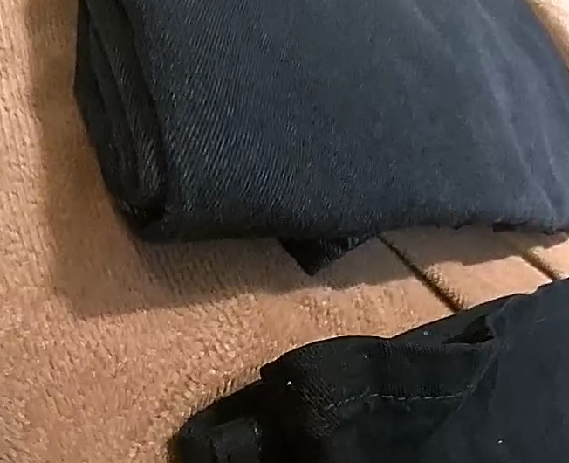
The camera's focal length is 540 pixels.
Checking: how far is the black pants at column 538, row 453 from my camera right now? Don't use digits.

sixteen centimetres

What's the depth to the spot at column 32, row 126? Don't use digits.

eleven centimetres

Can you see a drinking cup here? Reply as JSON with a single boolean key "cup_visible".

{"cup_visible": false}

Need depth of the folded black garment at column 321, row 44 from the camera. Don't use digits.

thirteen centimetres

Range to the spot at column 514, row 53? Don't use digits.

twenty-six centimetres

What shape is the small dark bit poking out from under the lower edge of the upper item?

It is roughly triangular, with its point facing down.

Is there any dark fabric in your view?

Yes, there is dark fabric in view.

